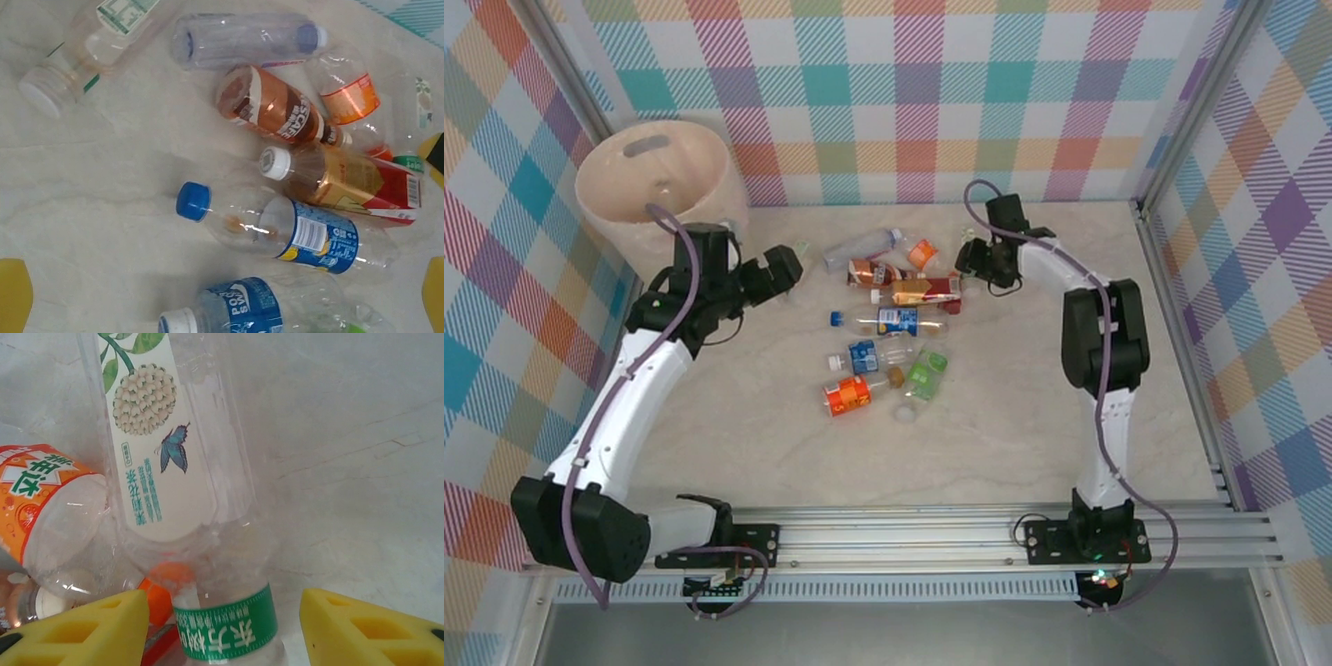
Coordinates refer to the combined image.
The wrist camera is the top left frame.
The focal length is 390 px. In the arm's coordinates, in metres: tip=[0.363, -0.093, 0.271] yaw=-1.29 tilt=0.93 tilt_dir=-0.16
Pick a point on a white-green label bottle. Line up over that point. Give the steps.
White-green label bottle: pixel (104, 29)
Where the gripper would land: (58, 277)
Error right in the image ~ 0.000 m
Error up in the image ~ 0.181 m
Image right, in the arm's axes = (cos(yaw), sin(yaw)) = (cos(-1.29), sin(-1.29)) = (0.277, -0.961)
Image up, in the arm's axes = (-sin(yaw), cos(yaw)) = (0.961, 0.277)
Move = error right * image right + error up * image up = 0.000 * (0.277, -0.961) + 0.181 * (0.961, 0.277) = (0.174, 0.050) m
Target = tip + move = (0.363, -0.093) + (0.174, 0.050) = (0.537, -0.043) m
Distance to move = sqrt(0.174**2 + 0.050**2) = 0.181 m
Lined up before the move (within 0.02 m)? 0.181 >= 0.02, so no
